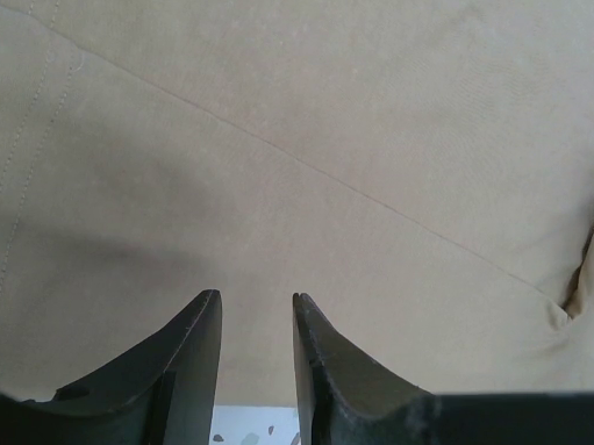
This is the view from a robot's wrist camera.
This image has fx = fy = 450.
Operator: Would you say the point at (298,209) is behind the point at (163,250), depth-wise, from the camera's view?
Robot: yes
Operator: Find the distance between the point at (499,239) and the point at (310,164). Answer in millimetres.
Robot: 165 millimeters
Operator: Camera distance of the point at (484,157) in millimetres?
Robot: 276 millimeters
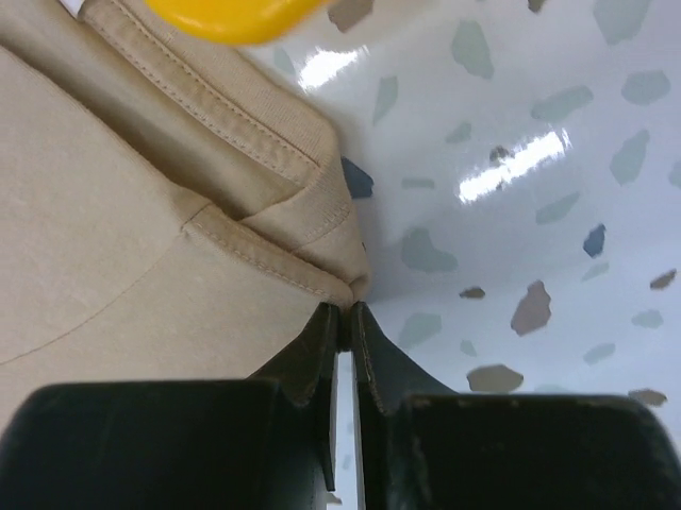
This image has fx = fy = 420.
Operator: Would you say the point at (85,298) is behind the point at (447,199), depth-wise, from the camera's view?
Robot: yes
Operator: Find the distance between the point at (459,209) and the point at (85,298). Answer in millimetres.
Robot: 149 millimeters
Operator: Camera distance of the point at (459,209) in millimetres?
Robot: 137 millimeters
